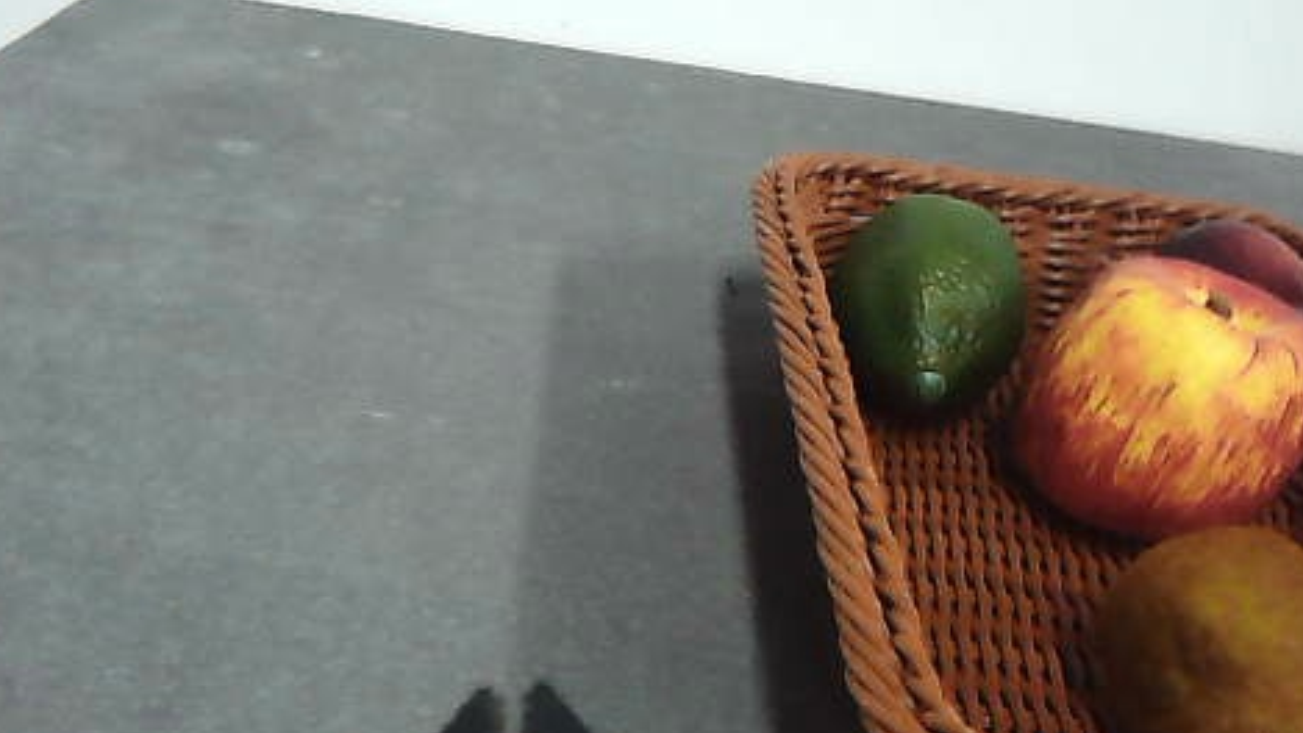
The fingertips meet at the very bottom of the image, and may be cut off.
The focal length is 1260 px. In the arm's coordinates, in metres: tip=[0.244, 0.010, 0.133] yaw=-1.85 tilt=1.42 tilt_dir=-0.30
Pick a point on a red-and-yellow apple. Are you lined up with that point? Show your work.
Red-and-yellow apple: pixel (1176, 392)
Spot straight below the gripper: below the image
Error right in the image ~ 0.165 m
Error up in the image ~ 0.178 m
Image right, in the arm's axes = (cos(yaw), sin(yaw)) = (cos(-1.85), sin(-1.85)) = (-0.276, -0.961)
Image up, in the arm's axes = (-sin(yaw), cos(yaw)) = (0.961, -0.276)
Move = error right * image right + error up * image up = 0.165 * (-0.276, -0.961) + 0.178 * (0.961, -0.276) = (0.126, -0.208) m
Target = tip + move = (0.244, 0.010) + (0.126, -0.208) = (0.370, -0.198) m
Distance to move = sqrt(0.126**2 + (-0.208)**2) = 0.243 m
Lined up (within 0.02 m)? 0.243 >= 0.02, so no
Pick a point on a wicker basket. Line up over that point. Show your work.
Wicker basket: pixel (968, 587)
Spot straight below the gripper: below the image
Error right in the image ~ 0.127 m
Error up in the image ~ 0.169 m
Image right, in the arm's axes = (cos(yaw), sin(yaw)) = (cos(-1.85), sin(-1.85)) = (-0.276, -0.961)
Image up, in the arm's axes = (-sin(yaw), cos(yaw)) = (0.961, -0.276)
Move = error right * image right + error up * image up = 0.127 * (-0.276, -0.961) + 0.169 * (0.961, -0.276) = (0.127, -0.169) m
Target = tip + move = (0.244, 0.010) + (0.127, -0.169) = (0.371, -0.159) m
Distance to move = sqrt(0.127**2 + (-0.169)**2) = 0.211 m
Lined up to begin with (within 0.02 m)? 0.211 >= 0.02, so no
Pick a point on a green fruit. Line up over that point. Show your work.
Green fruit: pixel (929, 287)
Spot straight below the gripper: below the image
Error right in the image ~ 0.122 m
Error up in the image ~ 0.238 m
Image right, in the arm's axes = (cos(yaw), sin(yaw)) = (cos(-1.85), sin(-1.85)) = (-0.276, -0.961)
Image up, in the arm's axes = (-sin(yaw), cos(yaw)) = (0.961, -0.276)
Move = error right * image right + error up * image up = 0.122 * (-0.276, -0.961) + 0.238 * (0.961, -0.276) = (0.195, -0.183) m
Target = tip + move = (0.244, 0.010) + (0.195, -0.183) = (0.439, -0.173) m
Distance to move = sqrt(0.195**2 + (-0.183)**2) = 0.267 m
Lined up to begin with (within 0.02 m)? 0.267 >= 0.02, so no
